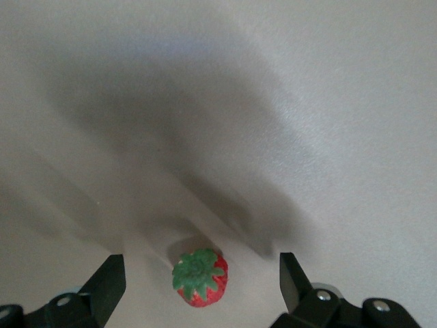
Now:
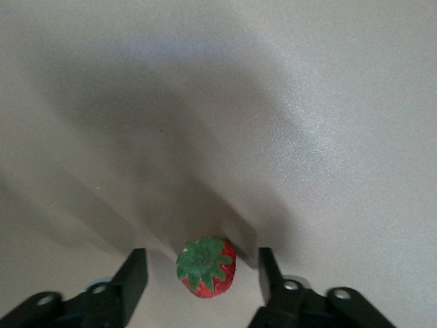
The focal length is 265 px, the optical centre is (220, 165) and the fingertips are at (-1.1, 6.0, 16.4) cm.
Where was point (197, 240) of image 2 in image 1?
[192, 253]
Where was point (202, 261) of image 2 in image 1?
[196, 272]
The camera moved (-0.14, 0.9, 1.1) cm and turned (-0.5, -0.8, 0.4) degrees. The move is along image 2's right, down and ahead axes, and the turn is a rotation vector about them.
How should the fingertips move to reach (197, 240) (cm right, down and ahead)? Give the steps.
Same point in image 1: (192, 253)
Lens distortion: small, but the parallax is too slight for a reliable depth
Depth by eye ≈ 14.5 cm
Right of the camera = (x − centre x) × depth ÷ focal length = (197 − 220) × 14.5 ÷ 265 = -1.3 cm
Down from the camera = (y − centre y) × depth ÷ focal length = (240 − 165) × 14.5 ÷ 265 = 4.1 cm
Offset = (right, down, depth) − fingertips = (-1.3, 4.1, 14.5) − (-1.1, 6.0, 16.4) = (-0.2, -1.9, -1.9) cm
Between the fingers? no
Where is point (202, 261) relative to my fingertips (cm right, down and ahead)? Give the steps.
Same point in image 1: (196, 272)
Lens distortion: small
Without the rotation = (196, 272) rotated by (0.5, 0.8, -0.4) degrees = (201, 269)
Shift in y = 269 − 261 = 8 px, too small to triangulate
Depth by eye ≈ 13.4 cm
Right of the camera = (x − centre x) × depth ÷ focal length = (202 − 220) × 13.4 ÷ 265 = -0.9 cm
Down from the camera = (y − centre y) × depth ÷ focal length = (261 − 165) × 13.4 ÷ 265 = 4.9 cm
Offset = (right, down, depth) − fingertips = (-0.9, 4.9, 13.4) − (-1.1, 6.0, 16.4) = (0.2, -1.1, -3.0) cm
Between the fingers? maybe
